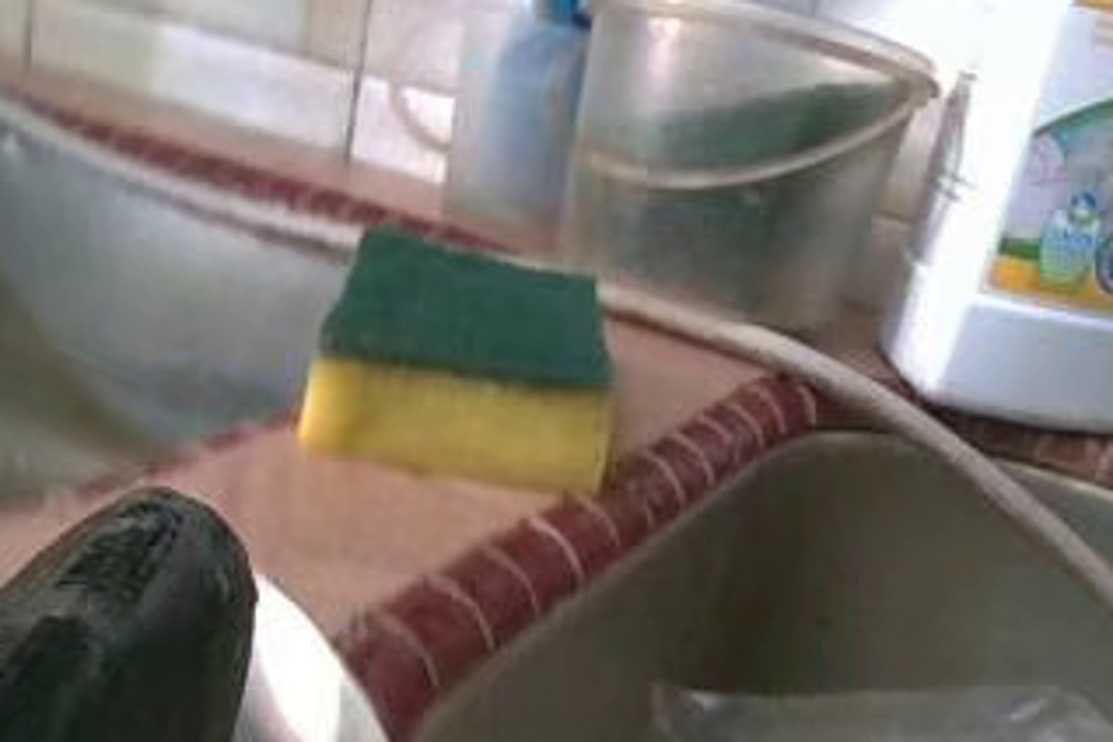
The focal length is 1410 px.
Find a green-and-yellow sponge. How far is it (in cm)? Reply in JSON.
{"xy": [463, 362], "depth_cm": 30.7}
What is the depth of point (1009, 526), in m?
0.420
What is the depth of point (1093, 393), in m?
0.423
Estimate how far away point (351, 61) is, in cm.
60.2
